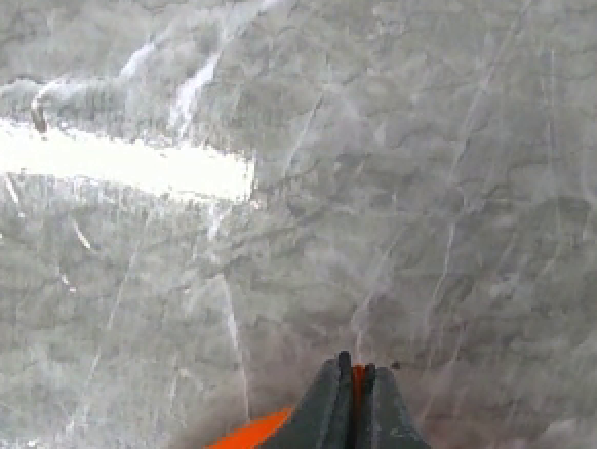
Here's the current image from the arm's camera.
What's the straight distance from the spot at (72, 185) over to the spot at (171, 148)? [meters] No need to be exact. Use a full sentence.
The actual distance between the spot at (72, 185) and the spot at (171, 148) is close to 0.03 m.
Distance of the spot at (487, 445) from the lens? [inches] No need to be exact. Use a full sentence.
The spot at (487, 445) has a depth from the camera of 9 in.
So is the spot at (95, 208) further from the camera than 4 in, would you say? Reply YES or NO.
YES
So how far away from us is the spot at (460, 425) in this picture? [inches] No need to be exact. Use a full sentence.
The z-distance from the camera to the spot at (460, 425) is 9 in.
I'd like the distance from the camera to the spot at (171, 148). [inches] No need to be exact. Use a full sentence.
The spot at (171, 148) is at a depth of 9 in.
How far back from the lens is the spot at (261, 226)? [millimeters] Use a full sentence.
Along the camera's viewing axis, the spot at (261, 226) is 218 mm out.
